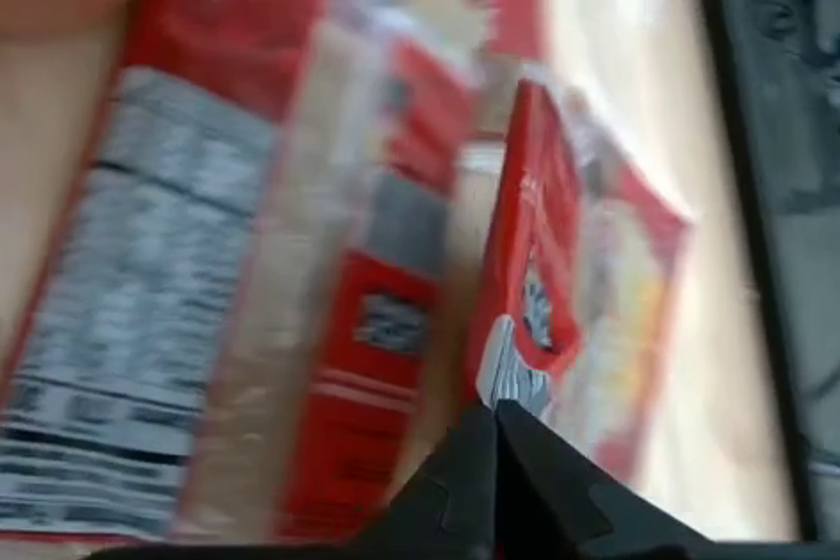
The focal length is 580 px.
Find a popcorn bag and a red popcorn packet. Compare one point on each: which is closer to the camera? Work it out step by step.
Popcorn bag: at (203, 408), depth ≈ 14.7 cm
Red popcorn packet: at (591, 367), depth ≈ 27.1 cm
Depths: 14.7 < 27.1
Closer to the camera: popcorn bag
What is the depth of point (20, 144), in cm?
13.1
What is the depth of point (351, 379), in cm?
17.7
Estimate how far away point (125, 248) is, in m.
0.14
